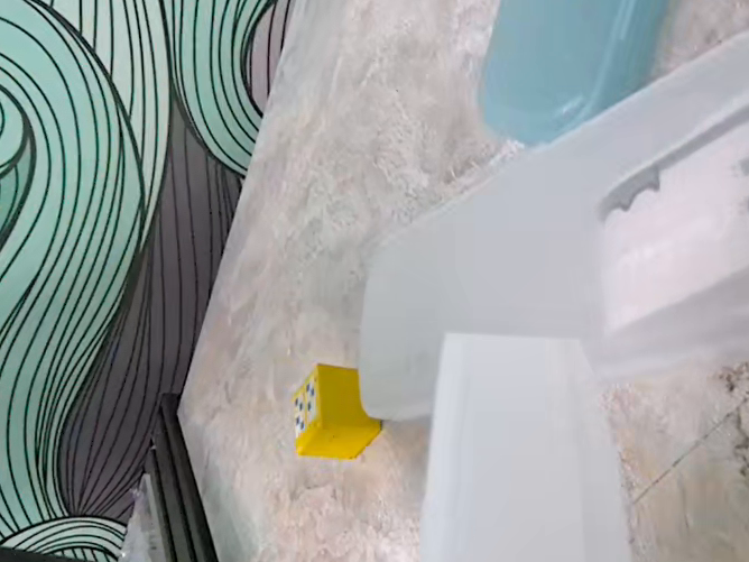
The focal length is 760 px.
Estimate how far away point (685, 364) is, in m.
0.183
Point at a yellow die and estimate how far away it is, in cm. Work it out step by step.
Pixel: (334, 430)
Endpoints: (338, 367), (338, 458)
Size in pixels = 458 - 367 = 91 px
True size ≈ 3.8 cm
Distance = focal length * true size / size in pixels = 760 * 3.8 / 91 = 31.7 cm
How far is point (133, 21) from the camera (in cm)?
56.4
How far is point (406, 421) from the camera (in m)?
0.315
